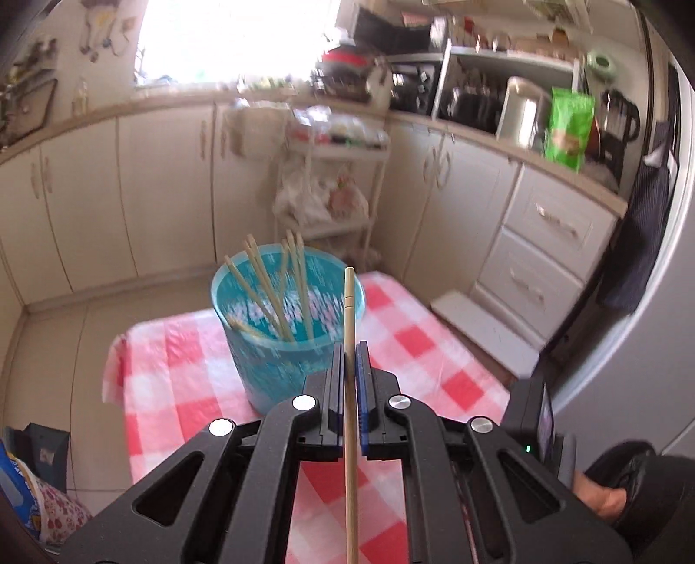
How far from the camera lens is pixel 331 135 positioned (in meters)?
0.761

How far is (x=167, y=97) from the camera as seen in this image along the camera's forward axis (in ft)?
1.912

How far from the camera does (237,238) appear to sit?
1056 mm

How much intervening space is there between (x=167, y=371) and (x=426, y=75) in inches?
56.47

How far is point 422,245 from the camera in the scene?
3.487 feet

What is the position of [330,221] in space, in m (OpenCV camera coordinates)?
(-0.054, -0.215, 0.942)

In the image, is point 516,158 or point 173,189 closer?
point 516,158

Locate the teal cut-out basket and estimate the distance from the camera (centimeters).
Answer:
[278, 369], 19.4 centimeters

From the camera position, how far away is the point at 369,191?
1142 millimetres

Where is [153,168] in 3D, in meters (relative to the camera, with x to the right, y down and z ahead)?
(-0.680, -0.402, 0.704)

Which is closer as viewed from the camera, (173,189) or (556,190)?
(556,190)

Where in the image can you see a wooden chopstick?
(350, 313)

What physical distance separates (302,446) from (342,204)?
1068 mm

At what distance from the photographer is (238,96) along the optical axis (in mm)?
713

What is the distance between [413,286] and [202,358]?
3.207ft

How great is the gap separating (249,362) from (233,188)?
0.908 meters

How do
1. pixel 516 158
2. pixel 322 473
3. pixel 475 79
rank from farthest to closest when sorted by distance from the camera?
pixel 475 79, pixel 516 158, pixel 322 473

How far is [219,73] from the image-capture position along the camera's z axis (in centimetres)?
96.9

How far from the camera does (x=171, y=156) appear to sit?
0.719 meters
